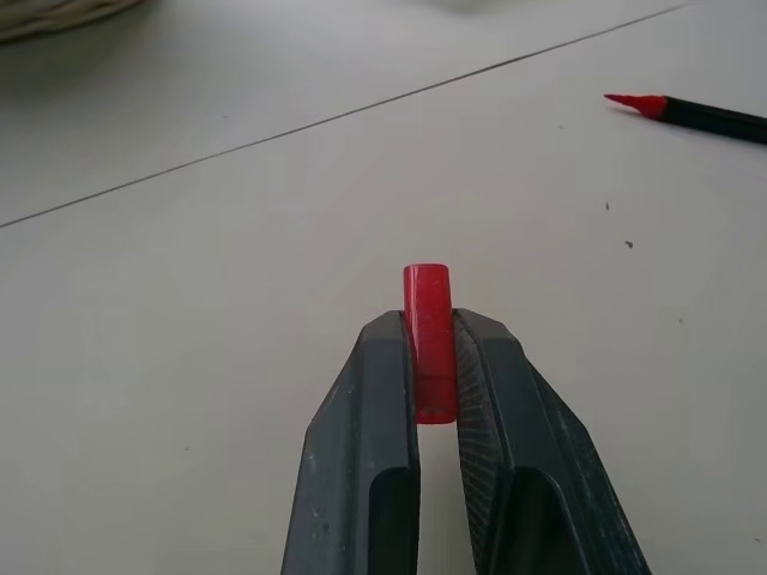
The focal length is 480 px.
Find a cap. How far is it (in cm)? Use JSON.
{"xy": [428, 342], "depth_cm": 9.3}
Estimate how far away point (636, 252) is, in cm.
16.5
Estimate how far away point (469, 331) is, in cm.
8.5
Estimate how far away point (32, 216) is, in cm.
15.1
